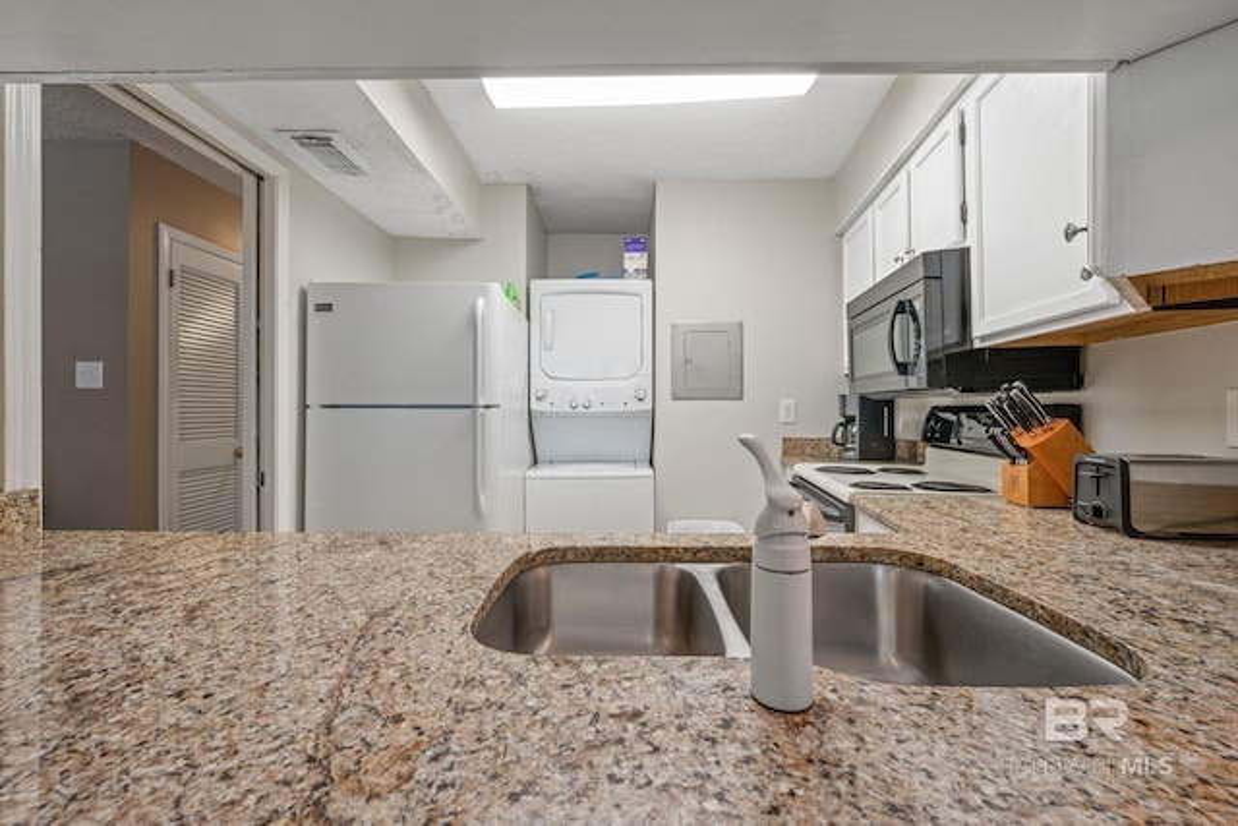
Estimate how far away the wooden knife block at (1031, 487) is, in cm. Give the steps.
Opposite edges: (1001, 494), (1070, 497)
Physical size ≈ 18.3 cm
Apparent size = √((1070 − 1001)² + (497 − 494)²) = 69 px
Focal length ≈ 570 px
Distance = focal length × physical size ÷ apparent size = 570 × 18.3 ÷ 69 = 151.2 cm
